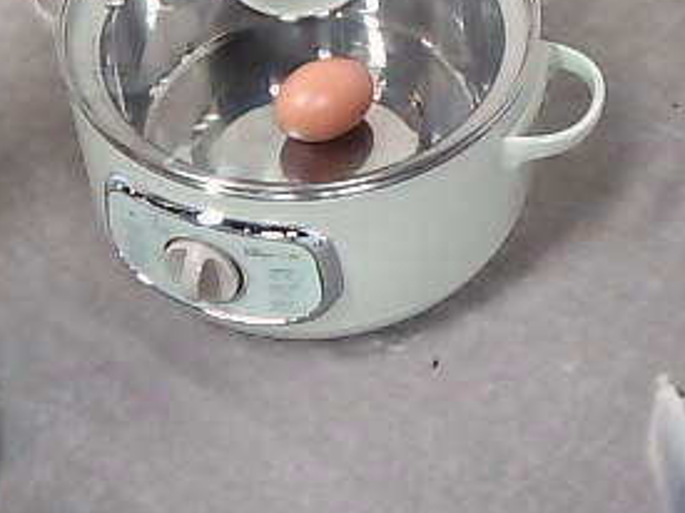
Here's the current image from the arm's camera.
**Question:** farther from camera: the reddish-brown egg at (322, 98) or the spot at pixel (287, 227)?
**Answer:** The reddish-brown egg at (322, 98) lies farther out.

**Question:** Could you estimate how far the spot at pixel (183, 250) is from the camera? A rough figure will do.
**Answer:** That's 518 mm.

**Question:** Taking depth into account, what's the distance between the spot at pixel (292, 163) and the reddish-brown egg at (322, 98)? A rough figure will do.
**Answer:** I get 57 mm.

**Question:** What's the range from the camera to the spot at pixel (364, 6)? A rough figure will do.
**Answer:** Roughly 621 mm.

